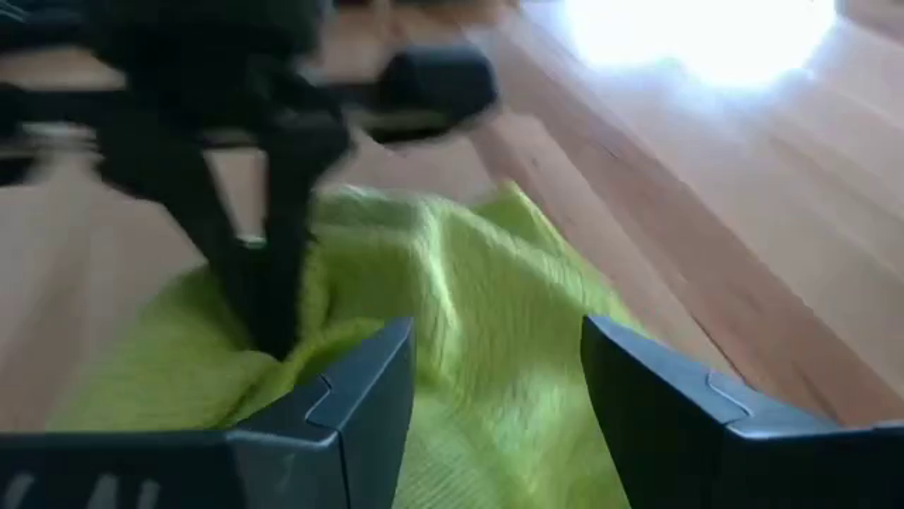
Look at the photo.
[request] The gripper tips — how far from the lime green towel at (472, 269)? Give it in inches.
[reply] 2.3 inches.
